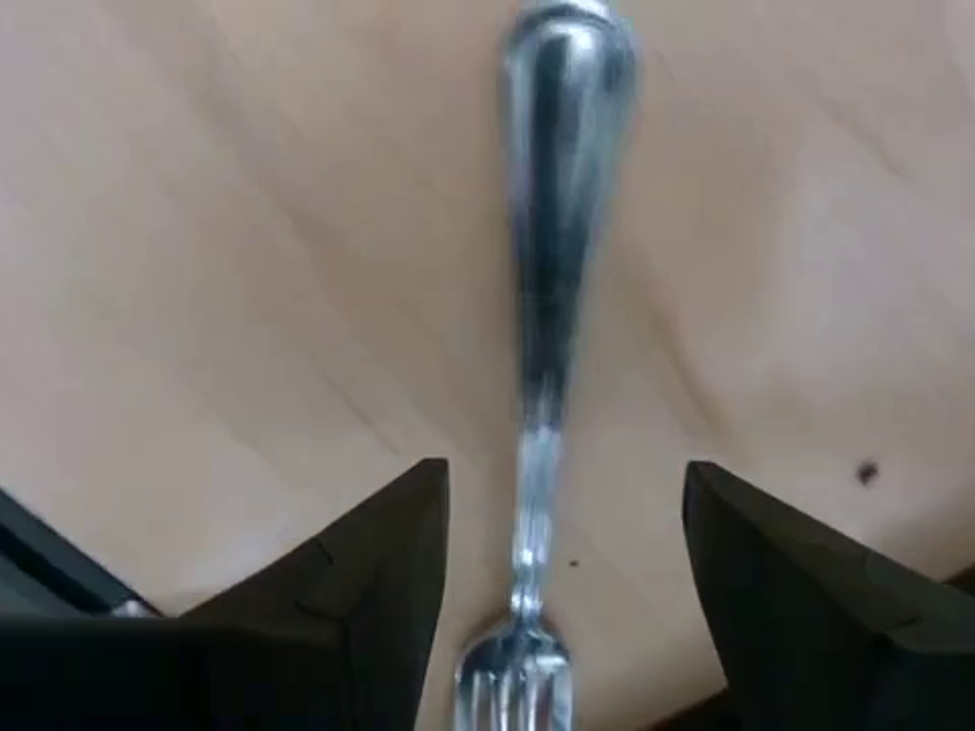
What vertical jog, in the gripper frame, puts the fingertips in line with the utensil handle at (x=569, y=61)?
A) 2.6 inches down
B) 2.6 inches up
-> B
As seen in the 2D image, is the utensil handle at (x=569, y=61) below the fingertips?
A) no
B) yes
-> A
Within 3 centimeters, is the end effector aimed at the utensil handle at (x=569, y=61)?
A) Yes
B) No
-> B
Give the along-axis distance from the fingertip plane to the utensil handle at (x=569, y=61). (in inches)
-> 0.5 inches.
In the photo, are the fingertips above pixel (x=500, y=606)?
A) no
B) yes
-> B
